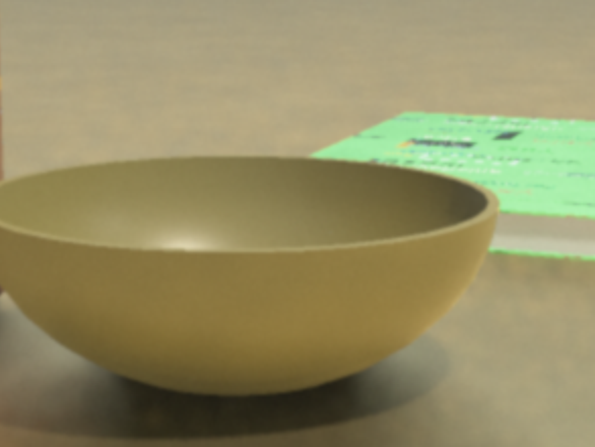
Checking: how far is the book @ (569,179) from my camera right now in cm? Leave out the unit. 62.5
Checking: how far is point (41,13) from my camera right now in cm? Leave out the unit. 165.0
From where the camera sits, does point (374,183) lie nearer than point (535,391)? no
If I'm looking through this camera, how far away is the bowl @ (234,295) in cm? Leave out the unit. 36.5
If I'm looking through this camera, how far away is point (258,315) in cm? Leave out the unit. 36.9
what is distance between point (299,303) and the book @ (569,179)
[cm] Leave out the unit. 27.8
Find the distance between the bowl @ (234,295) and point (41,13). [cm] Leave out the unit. 132.6
